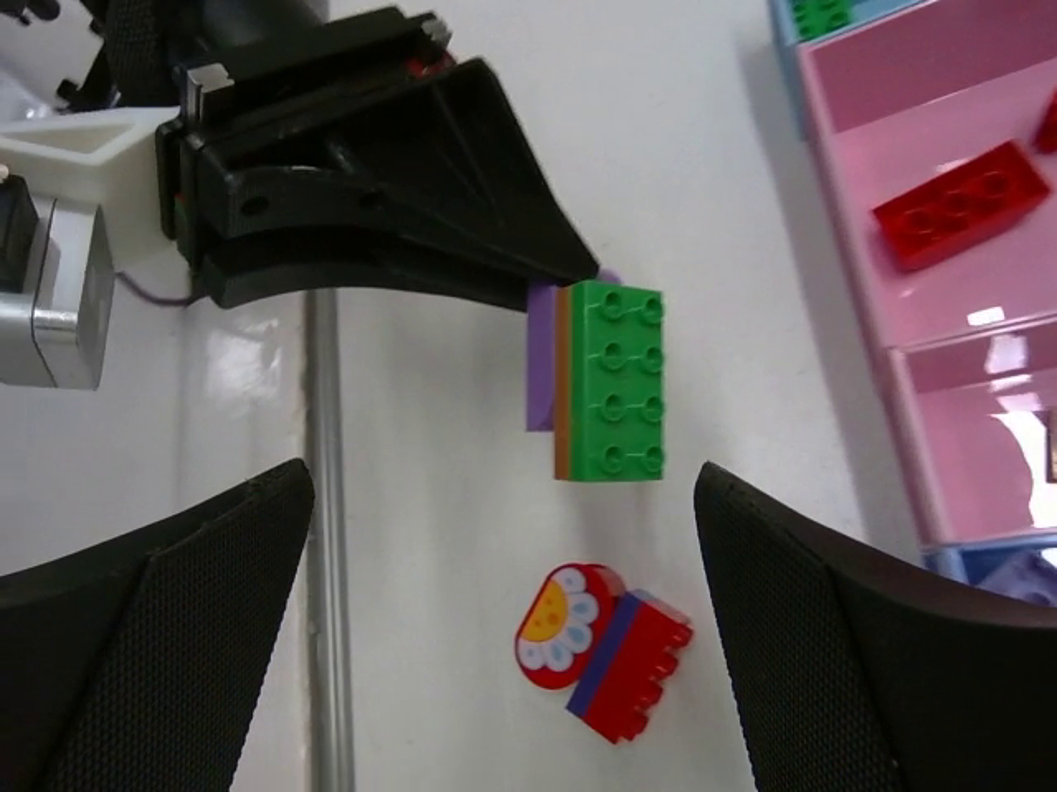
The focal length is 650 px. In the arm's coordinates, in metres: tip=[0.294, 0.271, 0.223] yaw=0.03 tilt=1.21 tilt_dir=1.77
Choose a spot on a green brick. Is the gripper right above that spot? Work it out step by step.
Green brick: pixel (615, 320)
Spot straight below the gripper: (683, 545)
Gap right in the picture ~ 0.014 m (as if seen from straight overhead; perspective puts the point's pixel left of the landing spot)
Gap up in the picture ~ 0.059 m
Picture right, in the arm's axes = (cos(yaw), sin(yaw)) = (cos(0.03), sin(0.03)) = (1.000, 0.030)
Picture up, in the arm's axes = (-sin(yaw), cos(yaw)) = (-0.030, 1.000)
Move = gap right * picture right + gap up * picture up = 0.014 * (1.000, 0.030) + 0.059 * (-0.030, 1.000) = (0.012, 0.059) m
New position = tip + move = (0.294, 0.271) + (0.012, 0.059) = (0.306, 0.330) m
Length of the move = sqrt(0.012**2 + 0.059**2) = 0.060 m
Lined up (within 0.02 m)? 0.060 >= 0.02, so no
